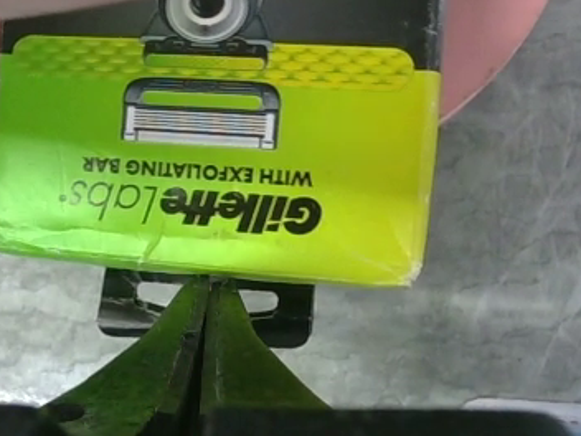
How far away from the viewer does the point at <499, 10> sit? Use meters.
Depth: 0.187 m.
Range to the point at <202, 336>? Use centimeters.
10.6 cm or so.
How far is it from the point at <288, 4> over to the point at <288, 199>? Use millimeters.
~41 mm
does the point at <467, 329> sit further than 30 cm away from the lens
No
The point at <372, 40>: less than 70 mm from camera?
No
